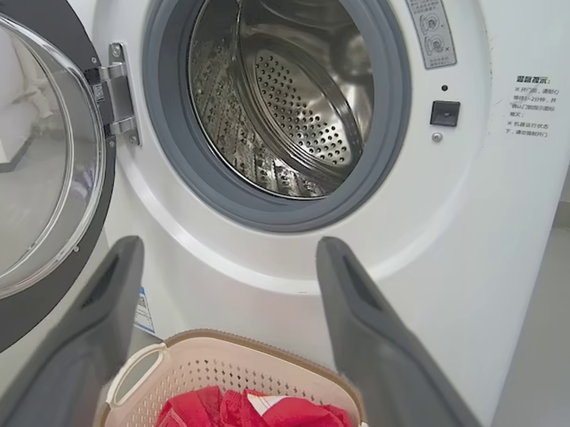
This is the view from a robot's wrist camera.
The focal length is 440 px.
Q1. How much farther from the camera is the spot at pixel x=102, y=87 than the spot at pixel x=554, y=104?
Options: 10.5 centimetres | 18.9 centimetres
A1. 18.9 centimetres

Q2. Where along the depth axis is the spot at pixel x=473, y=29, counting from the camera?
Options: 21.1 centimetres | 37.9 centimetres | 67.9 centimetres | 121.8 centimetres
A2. 37.9 centimetres

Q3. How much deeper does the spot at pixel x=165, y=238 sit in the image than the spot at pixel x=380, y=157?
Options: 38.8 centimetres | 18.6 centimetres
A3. 18.6 centimetres

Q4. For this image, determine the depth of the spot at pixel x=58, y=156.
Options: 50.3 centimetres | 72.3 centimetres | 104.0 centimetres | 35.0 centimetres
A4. 50.3 centimetres

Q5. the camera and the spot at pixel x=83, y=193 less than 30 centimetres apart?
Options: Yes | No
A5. No

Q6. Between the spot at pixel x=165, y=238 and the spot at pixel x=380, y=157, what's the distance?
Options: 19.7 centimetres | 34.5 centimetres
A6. 34.5 centimetres

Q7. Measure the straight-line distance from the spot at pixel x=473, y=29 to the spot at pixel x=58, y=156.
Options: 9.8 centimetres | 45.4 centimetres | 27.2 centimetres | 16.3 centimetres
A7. 45.4 centimetres

